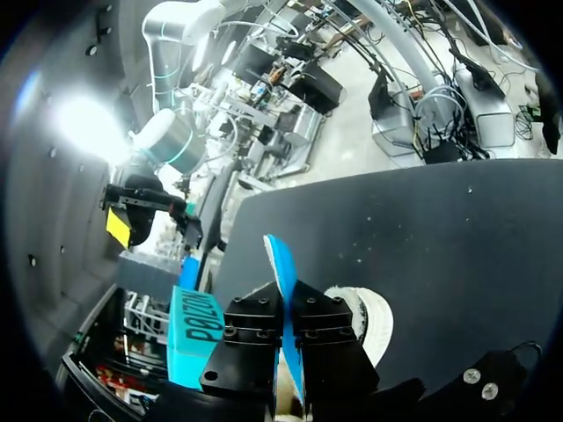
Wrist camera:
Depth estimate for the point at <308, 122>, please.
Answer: The scene depth at the point at <308, 122> is 179.2 cm.
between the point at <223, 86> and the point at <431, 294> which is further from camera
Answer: Seen from the camera, of the point at <223, 86> and the point at <431, 294> the further one is the point at <223, 86>.
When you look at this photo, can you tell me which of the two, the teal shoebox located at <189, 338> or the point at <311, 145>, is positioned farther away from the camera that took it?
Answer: In this photo, of the teal shoebox located at <189, 338> and the point at <311, 145>, the more distant one is the point at <311, 145>.
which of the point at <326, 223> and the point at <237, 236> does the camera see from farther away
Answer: Comparing how far the point at <326, 223> and the point at <237, 236> are from the camera, the farther is the point at <237, 236>.
